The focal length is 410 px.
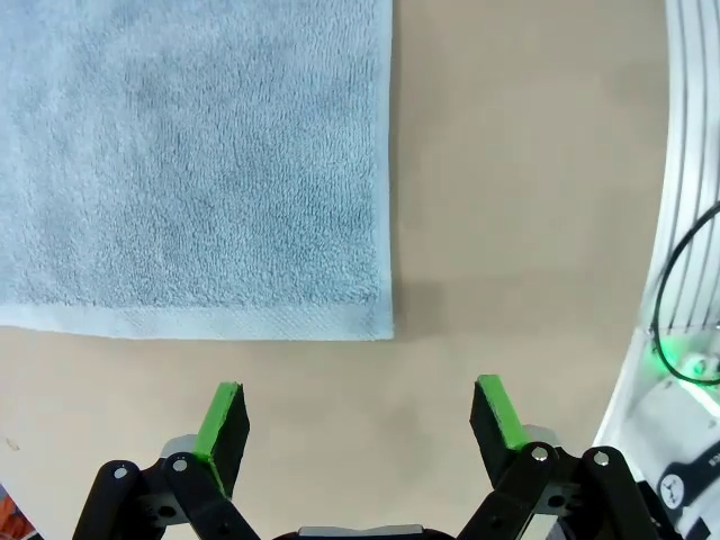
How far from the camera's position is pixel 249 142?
0.166 meters

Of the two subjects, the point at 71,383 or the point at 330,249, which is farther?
the point at 71,383

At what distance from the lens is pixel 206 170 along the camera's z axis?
0.170m

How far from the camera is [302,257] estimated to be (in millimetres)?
185

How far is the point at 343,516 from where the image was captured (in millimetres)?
257

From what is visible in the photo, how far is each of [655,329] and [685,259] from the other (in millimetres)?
79

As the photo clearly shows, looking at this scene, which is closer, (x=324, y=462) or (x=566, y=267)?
(x=566, y=267)

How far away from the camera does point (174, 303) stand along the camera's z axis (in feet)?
0.645

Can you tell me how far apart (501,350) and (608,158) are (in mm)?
111

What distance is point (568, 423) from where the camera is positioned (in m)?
0.220

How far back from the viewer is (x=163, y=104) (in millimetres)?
159

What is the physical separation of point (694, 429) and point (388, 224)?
15.12 inches

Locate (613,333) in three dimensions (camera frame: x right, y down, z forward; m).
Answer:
(0.142, 0.031, 0.195)

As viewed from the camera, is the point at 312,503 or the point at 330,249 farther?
the point at 312,503

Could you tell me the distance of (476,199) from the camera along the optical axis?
0.172 meters

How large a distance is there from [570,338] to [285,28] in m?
0.205

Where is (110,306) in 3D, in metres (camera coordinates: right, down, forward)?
(-0.139, 0.016, 0.199)
